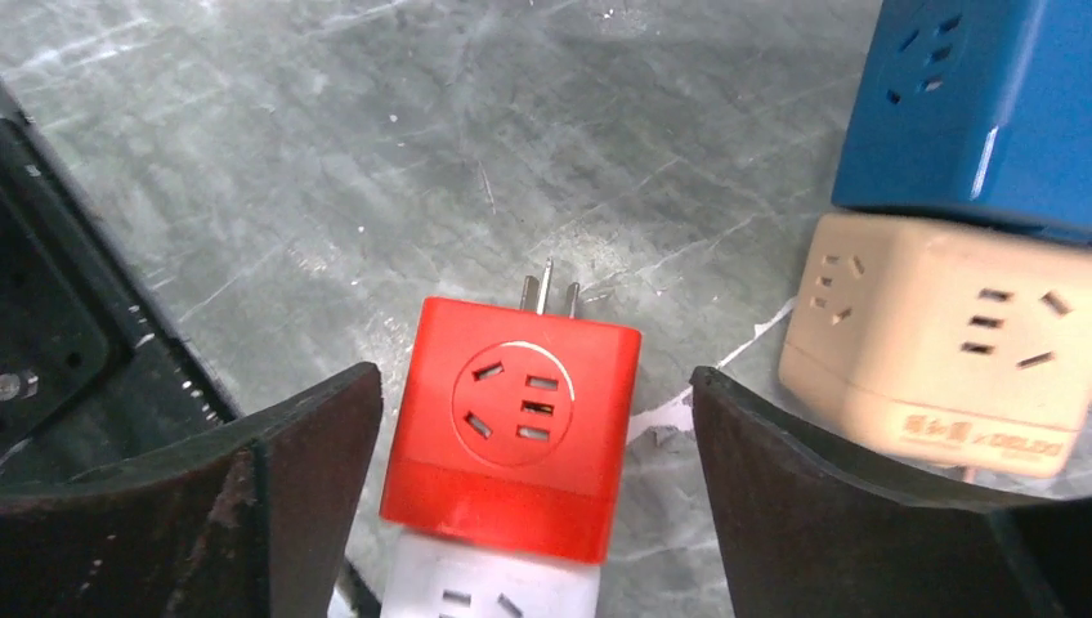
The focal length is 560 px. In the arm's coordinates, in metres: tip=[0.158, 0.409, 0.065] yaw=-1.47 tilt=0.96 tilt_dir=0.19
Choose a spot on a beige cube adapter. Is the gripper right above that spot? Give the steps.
Beige cube adapter: at (938, 350)
Going straight down, the gripper lands at: (534, 376)
Error right in the image ~ 0.097 m
Error up in the image ~ 0.006 m
Image right, in the arm's axes = (cos(yaw), sin(yaw)) = (cos(-1.47), sin(-1.47)) = (0.101, -0.995)
Image up, in the arm's axes = (-sin(yaw), cos(yaw)) = (0.995, 0.101)
Move = error right * image right + error up * image up = 0.097 * (0.101, -0.995) + 0.006 * (0.995, 0.101) = (0.016, -0.096) m
Goal = tip + move = (0.158, 0.409) + (0.016, -0.096) = (0.174, 0.313) m
Distance to move = sqrt(0.016**2 + (-0.096)**2) = 0.097 m
Lined up (within 0.02 m)? 0.097 >= 0.02, so no
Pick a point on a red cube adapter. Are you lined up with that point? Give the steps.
Red cube adapter: at (513, 417)
Going straight down, the gripper lands at: (534, 376)
Error right in the image ~ -0.004 m
Error up in the image ~ -0.011 m
Image right, in the arm's axes = (cos(yaw), sin(yaw)) = (cos(-1.47), sin(-1.47)) = (0.101, -0.995)
Image up, in the arm's axes = (-sin(yaw), cos(yaw)) = (0.995, 0.101)
Move = error right * image right + error up * image up = -0.004 * (0.101, -0.995) + (-0.011) * (0.995, 0.101) = (-0.011, 0.003) m
Goal = tip + move = (0.158, 0.409) + (-0.011, 0.003) = (0.147, 0.412) m
Distance to move = sqrt((-0.011)**2 + 0.003**2) = 0.011 m
Lined up (within 0.02 m)? 0.011 < 0.02, so yes
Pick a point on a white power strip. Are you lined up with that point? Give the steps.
White power strip: at (452, 580)
Going straight down, the gripper lands at: (534, 376)
Error right in the image ~ -0.020 m
Error up in the image ~ -0.052 m
Image right, in the arm's axes = (cos(yaw), sin(yaw)) = (cos(-1.47), sin(-1.47)) = (0.101, -0.995)
Image up, in the arm's axes = (-sin(yaw), cos(yaw)) = (0.995, 0.101)
Move = error right * image right + error up * image up = -0.020 * (0.101, -0.995) + (-0.052) * (0.995, 0.101) = (-0.054, 0.015) m
Goal = tip + move = (0.158, 0.409) + (-0.054, 0.015) = (0.104, 0.424) m
Distance to move = sqrt((-0.054)**2 + 0.015**2) = 0.056 m
Lined up (within 0.02 m)? 0.056 >= 0.02, so no
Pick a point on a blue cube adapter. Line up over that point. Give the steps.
Blue cube adapter: at (969, 138)
Going straight down, the gripper lands at: (534, 376)
Error right in the image ~ 0.095 m
Error up in the image ~ 0.050 m
Image right, in the arm's axes = (cos(yaw), sin(yaw)) = (cos(-1.47), sin(-1.47)) = (0.101, -0.995)
Image up, in the arm's axes = (-sin(yaw), cos(yaw)) = (0.995, 0.101)
Move = error right * image right + error up * image up = 0.095 * (0.101, -0.995) + 0.050 * (0.995, 0.101) = (0.059, -0.089) m
Goal = tip + move = (0.158, 0.409) + (0.059, -0.089) = (0.217, 0.320) m
Distance to move = sqrt(0.059**2 + (-0.089)**2) = 0.107 m
Lined up to begin with (within 0.02 m)? 0.107 >= 0.02, so no
